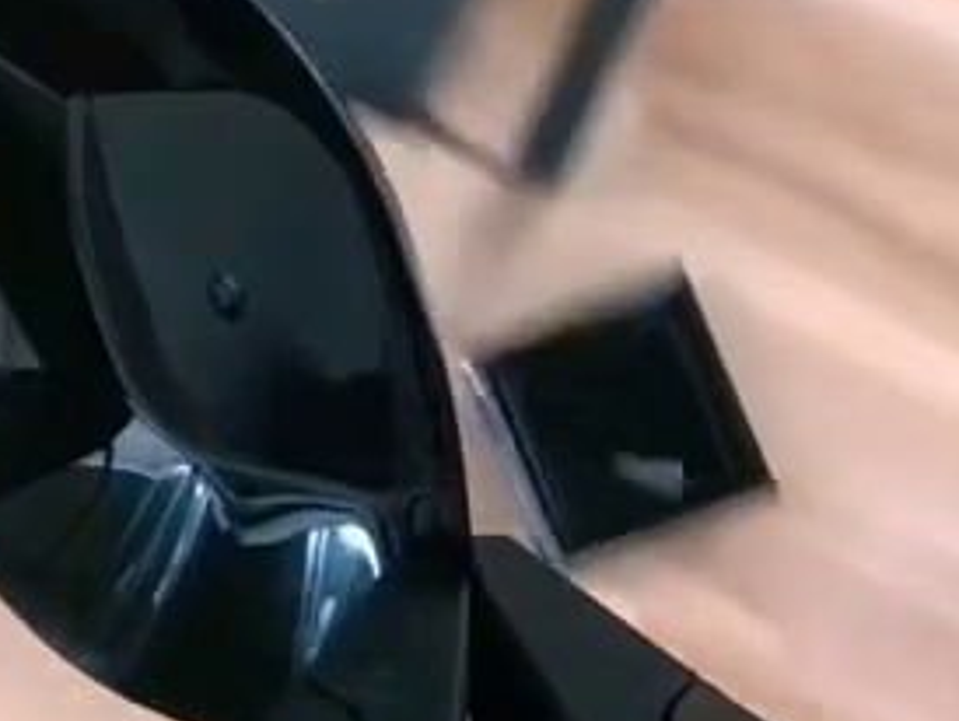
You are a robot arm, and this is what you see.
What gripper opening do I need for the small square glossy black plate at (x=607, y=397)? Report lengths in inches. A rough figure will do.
2

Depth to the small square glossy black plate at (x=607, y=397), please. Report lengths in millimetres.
298

